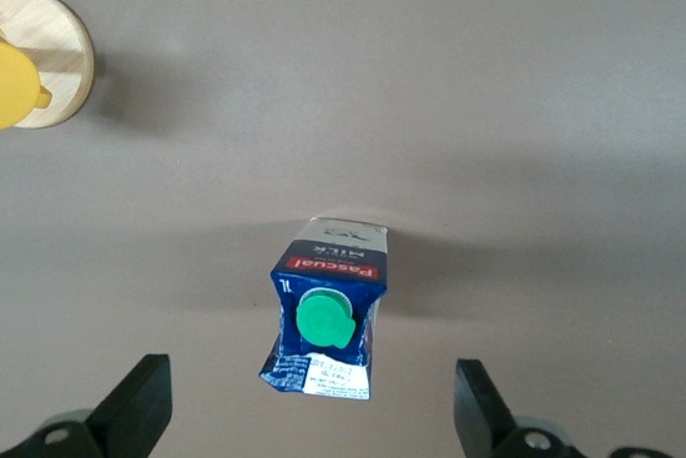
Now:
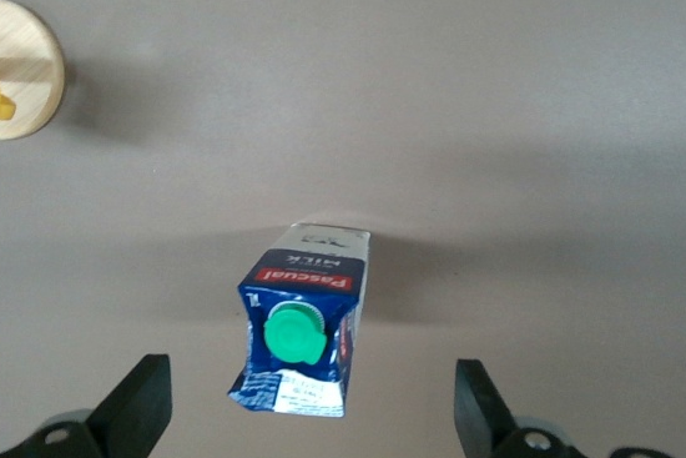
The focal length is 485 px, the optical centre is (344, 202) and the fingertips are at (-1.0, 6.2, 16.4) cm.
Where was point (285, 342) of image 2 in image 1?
[315, 326]
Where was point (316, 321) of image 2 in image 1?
[345, 307]
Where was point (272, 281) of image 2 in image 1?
[303, 269]
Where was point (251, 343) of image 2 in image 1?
[282, 327]
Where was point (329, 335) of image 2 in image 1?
[359, 320]
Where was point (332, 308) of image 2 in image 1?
[360, 296]
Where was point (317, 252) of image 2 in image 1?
[341, 244]
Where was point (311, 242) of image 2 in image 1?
[333, 235]
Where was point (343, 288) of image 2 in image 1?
[371, 277]
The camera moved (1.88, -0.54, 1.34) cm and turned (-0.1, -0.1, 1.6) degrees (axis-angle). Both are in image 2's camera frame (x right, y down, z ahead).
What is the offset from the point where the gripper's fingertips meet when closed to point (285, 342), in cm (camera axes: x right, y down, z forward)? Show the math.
Match in image 1: (315, 326)
Lens distortion: small
Corrected for the turn = (315, 326) rotated by (0.1, 0.1, -1.6) degrees = (319, 326)
Disparity in x = 319 - 285 = 34 px
Pixels from centre = 319 - 344 = -25 px
Depth = (focal length * move right - pixels from centre * move ahead) / disparity = (485 * 1.88 - (-25) * 1.34) / 34 = (911.8 - (-33.5)) / 34 = 945.3 / 34 = 27.8 cm
Right of the camera = (x - centre x) * depth / focal length = (285 - 344) * 27.8 / 485 = -3.4 cm
Down from the camera = (y - centre y) * depth / focal length = (342 - 202) * 27.8 / 485 = 8.0 cm
From the fingertips = (right, down, depth) - fingertips = (-3.4, 8.0, 27.8) - (-1.0, 6.2, 16.4) = (-2.4, 1.8, 11.4) cm
Between the fingers? no
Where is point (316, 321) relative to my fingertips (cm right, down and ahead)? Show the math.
Match in image 1: (345, 307)
Lens distortion: small
Corrected for the turn = (345, 307) rotated by (0.1, 0.1, -1.6) degrees = (349, 306)
Disparity in x = 349 - 316 = 33 px
Pixels from centre = 349 - 344 = 5 px
Depth = (focal length * move right - pixels from centre * move ahead) / disparity = (485 * 1.88 - 5 * 1.34) / 33 = (911.8 - 6.7) / 33 = 905.1 / 33 = 27.4 cm
Right of the camera = (x - centre x) * depth / focal length = (316 - 344) * 27.4 / 485 = -1.6 cm
Down from the camera = (y - centre y) * depth / focal length = (321 - 202) * 27.4 / 485 = 6.7 cm
From the fingertips = (right, down, depth) - fingertips = (-1.6, 6.7, 27.4) - (-1.0, 6.2, 16.4) = (-0.6, 0.5, 11.0) cm
Between the fingers? no
